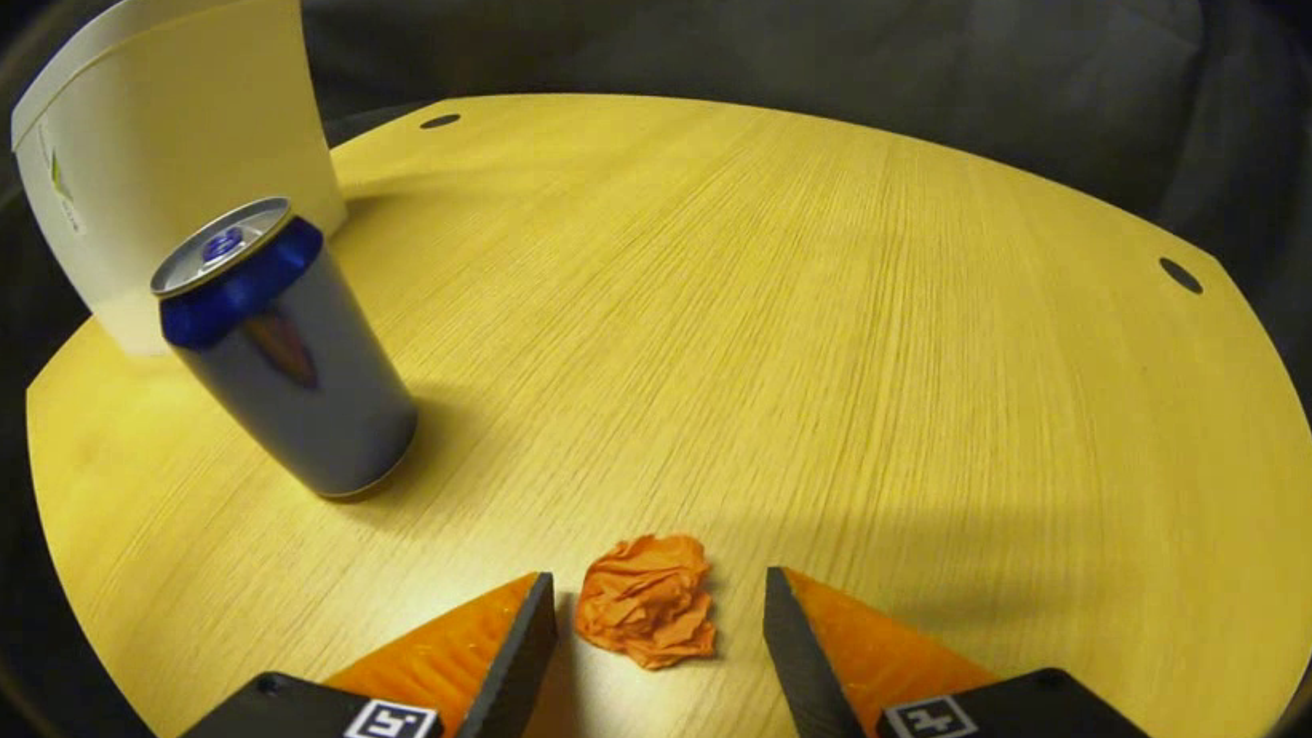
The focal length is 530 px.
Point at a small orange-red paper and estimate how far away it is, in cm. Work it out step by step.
Position in the image: (643, 604)
Edges: (577, 609), (708, 596)
Size in pixels = √((708 − 577)² + (609 − 596)²) = 132 px
Real size ≈ 3.6 cm
Distance from the camera = focal length × real size ÷ size in pixels = 530 × 3.6 ÷ 132 = 14.5 cm
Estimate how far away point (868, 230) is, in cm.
27.3
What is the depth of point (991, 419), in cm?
17.8
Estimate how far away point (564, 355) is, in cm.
20.6
